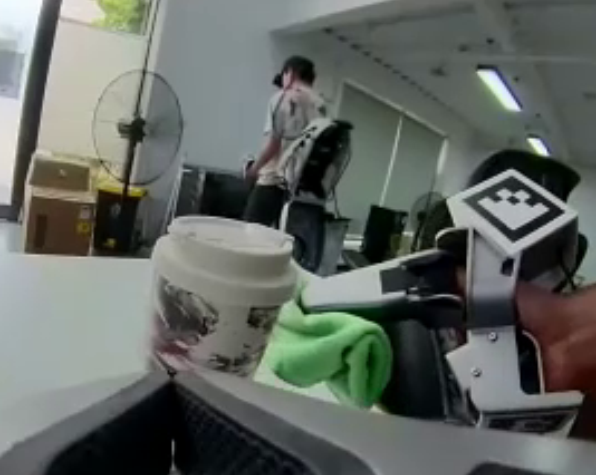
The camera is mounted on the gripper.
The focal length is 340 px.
Could you figure out which of the surface at (155, 181) and the standing fan at (139, 119) is farther away?
Answer: the surface at (155, 181)
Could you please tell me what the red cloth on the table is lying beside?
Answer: The cloth is actually green; it's beside the lidded cup.
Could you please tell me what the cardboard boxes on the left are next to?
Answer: A black bin with a yellow top
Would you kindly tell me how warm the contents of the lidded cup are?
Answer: Sorry, the photo can't show that.
What's the range from the camera to the surface at (237, 331) in m?
Answer: 0.18m
So which is further, the surface at (208, 97) or the surface at (318, 85)?
Answer: the surface at (318, 85)
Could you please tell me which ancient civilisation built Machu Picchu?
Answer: The Inca civilisation
How far does the surface at (385, 179) lie from the point of view of this shot in m?
Answer: 5.35m
